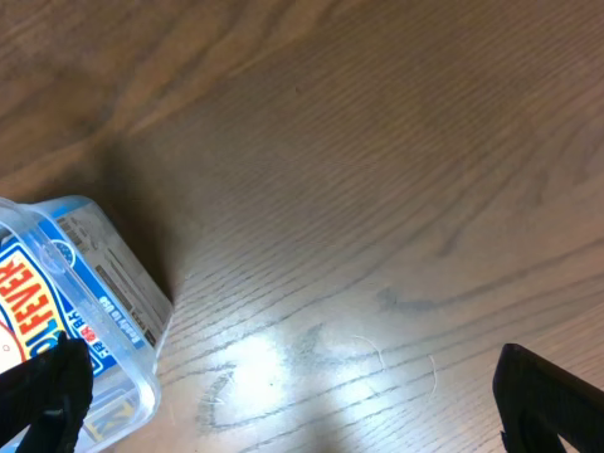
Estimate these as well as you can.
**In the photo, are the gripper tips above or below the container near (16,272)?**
below

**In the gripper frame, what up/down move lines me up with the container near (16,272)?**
down 4.7 cm

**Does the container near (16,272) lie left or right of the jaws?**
left

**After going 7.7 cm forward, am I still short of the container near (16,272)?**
yes

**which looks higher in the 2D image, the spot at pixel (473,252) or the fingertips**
the spot at pixel (473,252)

